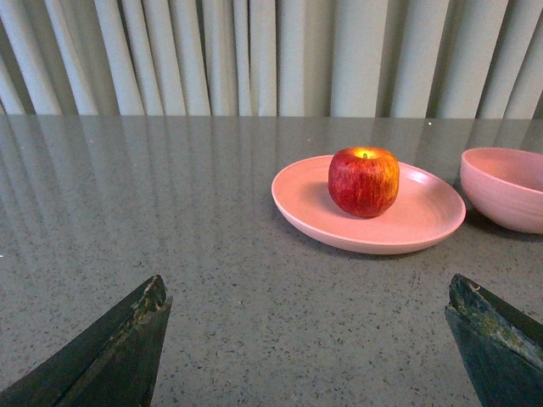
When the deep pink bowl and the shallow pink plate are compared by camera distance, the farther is the shallow pink plate.
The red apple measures 6.7cm across.
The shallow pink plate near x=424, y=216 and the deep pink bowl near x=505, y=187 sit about 7.5cm from each other.
